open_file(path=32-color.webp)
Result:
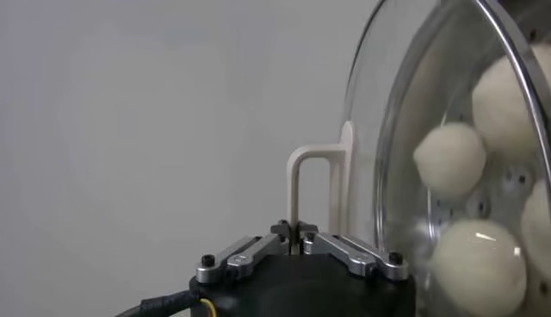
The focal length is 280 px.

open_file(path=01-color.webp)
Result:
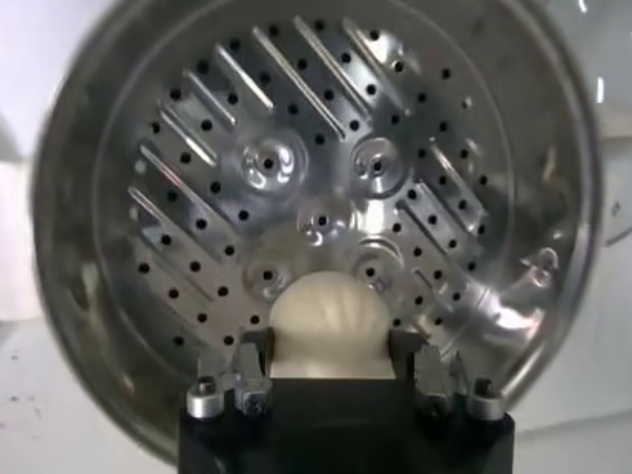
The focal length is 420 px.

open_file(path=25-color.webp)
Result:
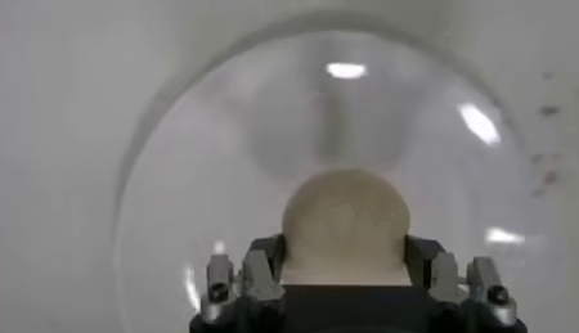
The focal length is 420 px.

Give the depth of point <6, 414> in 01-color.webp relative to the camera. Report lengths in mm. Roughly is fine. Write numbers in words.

Four hundred eight millimetres.

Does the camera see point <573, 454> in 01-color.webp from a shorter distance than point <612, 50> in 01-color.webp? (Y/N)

N.

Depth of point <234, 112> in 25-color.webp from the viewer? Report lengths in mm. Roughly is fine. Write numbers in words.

Three hundred thirty-nine millimetres.

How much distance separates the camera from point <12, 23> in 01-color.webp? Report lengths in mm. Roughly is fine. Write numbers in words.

Three hundred thirty-seven millimetres.

